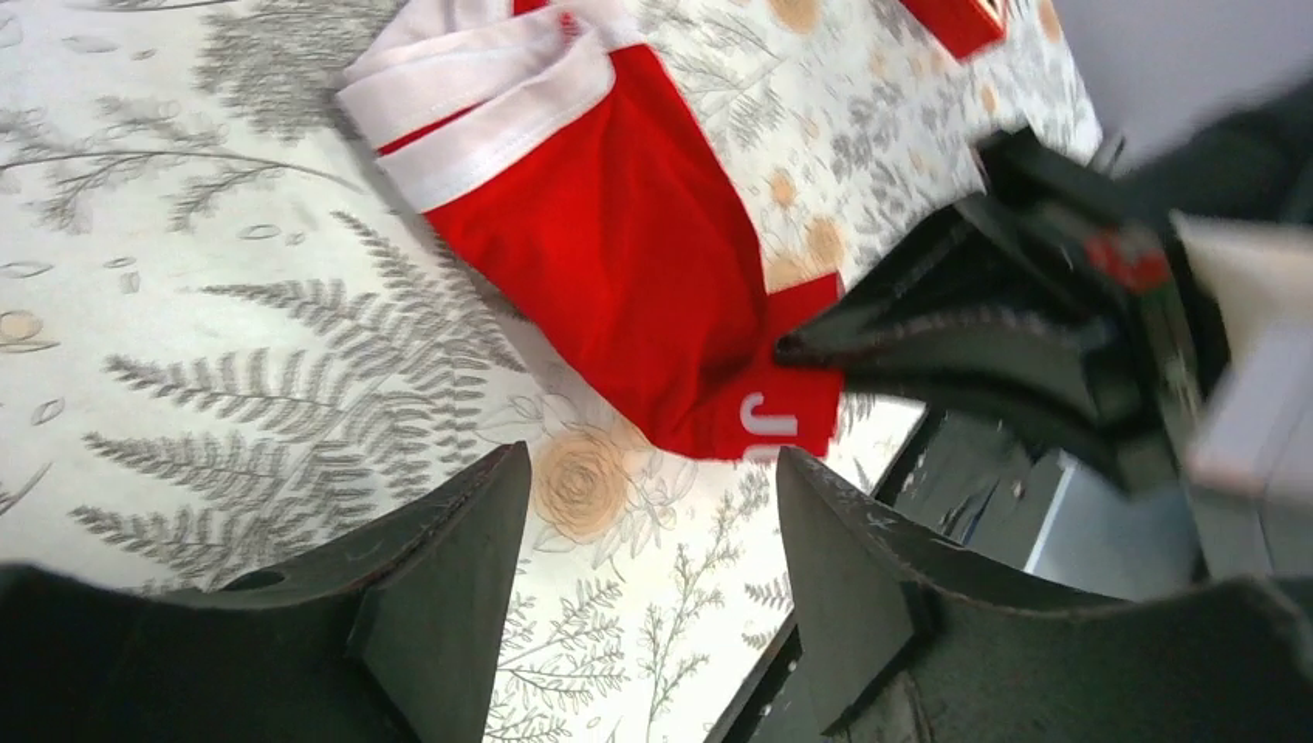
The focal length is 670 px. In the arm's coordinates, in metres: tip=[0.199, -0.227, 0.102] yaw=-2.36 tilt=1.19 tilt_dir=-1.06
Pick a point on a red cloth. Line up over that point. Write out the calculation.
Red cloth: pixel (522, 115)
Where the gripper would land: (495, 486)
Offset right in the image ≈ -0.015 m (as if seen from straight overhead; perspective puts the point's pixel right of the landing spot)
Offset up in the image ≈ 0.112 m
Image right, in the arm's axes = (cos(yaw), sin(yaw)) = (cos(-2.36), sin(-2.36)) = (-0.710, -0.704)
Image up, in the arm's axes = (-sin(yaw), cos(yaw)) = (0.704, -0.710)
Move = offset right * image right + offset up * image up = -0.015 * (-0.710, -0.704) + 0.112 * (0.704, -0.710) = (0.089, -0.069) m
Target = tip + move = (0.199, -0.227) + (0.089, -0.069) = (0.288, -0.296) m
Length of the move = sqrt(0.089^2 + (-0.069)^2) = 0.113 m
Lined up before the move (within 0.02 m)? 0.113 >= 0.02, so no
